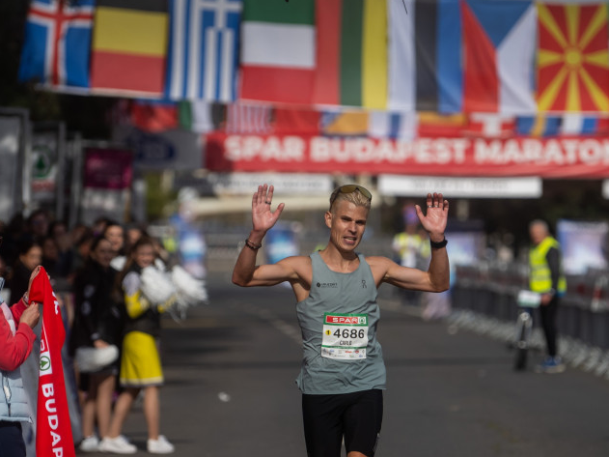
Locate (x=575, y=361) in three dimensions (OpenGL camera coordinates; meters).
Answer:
(4.15, -2.04, -47.45)

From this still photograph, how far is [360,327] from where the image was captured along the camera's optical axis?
46.7 ft

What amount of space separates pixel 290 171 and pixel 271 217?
61891 millimetres

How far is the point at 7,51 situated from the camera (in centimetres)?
3757

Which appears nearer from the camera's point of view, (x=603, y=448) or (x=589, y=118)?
(x=603, y=448)

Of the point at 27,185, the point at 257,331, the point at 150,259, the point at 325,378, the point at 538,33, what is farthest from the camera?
the point at 257,331

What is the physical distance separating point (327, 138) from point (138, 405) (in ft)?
130

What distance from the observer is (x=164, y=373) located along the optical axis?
44814 millimetres

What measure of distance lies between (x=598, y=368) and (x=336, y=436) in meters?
30.9

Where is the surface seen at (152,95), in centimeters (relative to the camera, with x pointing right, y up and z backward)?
(-213, 187, -4369)

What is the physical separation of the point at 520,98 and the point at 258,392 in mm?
10132

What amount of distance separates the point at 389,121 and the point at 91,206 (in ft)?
99.2

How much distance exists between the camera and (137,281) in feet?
85.8

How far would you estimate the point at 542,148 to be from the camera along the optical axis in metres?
74.1

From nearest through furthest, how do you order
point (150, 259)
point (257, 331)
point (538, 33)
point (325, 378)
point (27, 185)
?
point (325, 378) → point (150, 259) → point (27, 185) → point (538, 33) → point (257, 331)

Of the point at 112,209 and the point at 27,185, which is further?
the point at 112,209

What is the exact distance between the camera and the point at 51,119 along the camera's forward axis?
52.9 meters

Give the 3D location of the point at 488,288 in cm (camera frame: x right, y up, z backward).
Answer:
(413, -134, -6947)

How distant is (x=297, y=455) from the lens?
26389 millimetres

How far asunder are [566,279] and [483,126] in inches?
1170

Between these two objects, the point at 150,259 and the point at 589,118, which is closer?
the point at 150,259

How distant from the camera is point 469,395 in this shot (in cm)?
3691

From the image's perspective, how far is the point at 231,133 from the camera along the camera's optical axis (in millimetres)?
74727
